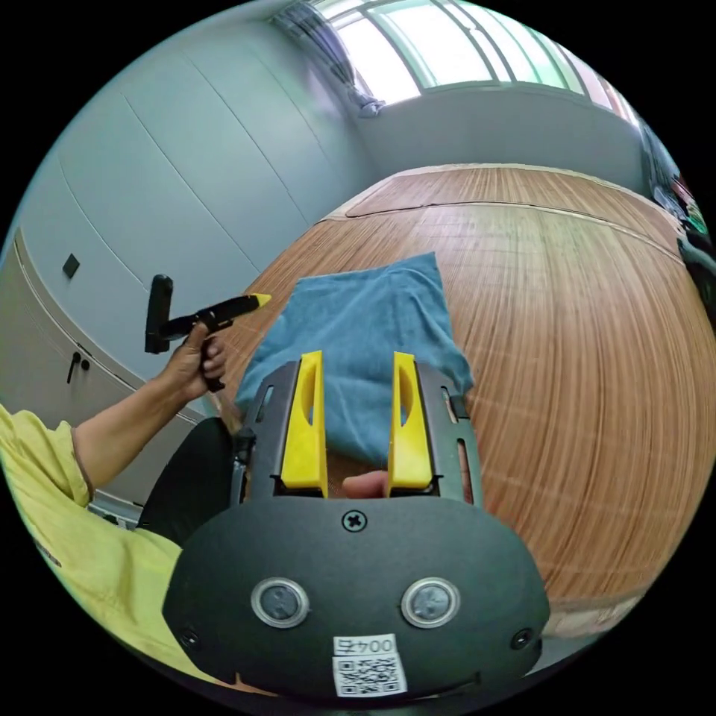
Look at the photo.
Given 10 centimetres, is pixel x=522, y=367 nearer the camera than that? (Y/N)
N.

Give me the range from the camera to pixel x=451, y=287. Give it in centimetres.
About 34.0 centimetres.

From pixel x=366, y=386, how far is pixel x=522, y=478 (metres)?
About 0.217 metres.

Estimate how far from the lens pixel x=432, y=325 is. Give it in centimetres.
About 25.2 centimetres.

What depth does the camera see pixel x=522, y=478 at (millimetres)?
About 155 millimetres.

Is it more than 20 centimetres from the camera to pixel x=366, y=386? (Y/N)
Y.

